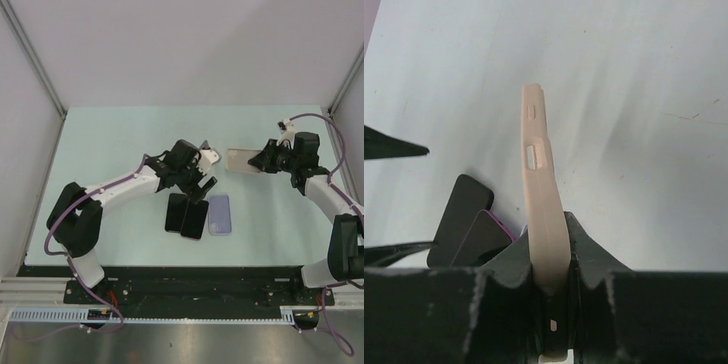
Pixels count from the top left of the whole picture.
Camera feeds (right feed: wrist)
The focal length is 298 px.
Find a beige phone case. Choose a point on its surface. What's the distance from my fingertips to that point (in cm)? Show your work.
Where the fingertips would meet: pixel (555, 217), depth: about 14.9 cm
Beige phone case: pixel (540, 197), depth: about 10.6 cm
Forward = object depth - fingertip depth = 10.6 - 14.9 = -4.3 cm
Right of the fingertips: about -0.5 cm
Down from the fingertips: about -1.2 cm
Total distance = sqrt(forward^2 + right^2 + down^2) = sqrt((-4.3)^2 + (-0.5)^2 + (-1.2)^2) = 4.5 cm
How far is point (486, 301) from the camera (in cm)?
4.2
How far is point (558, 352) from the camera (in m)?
0.093
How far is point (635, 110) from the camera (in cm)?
28.7
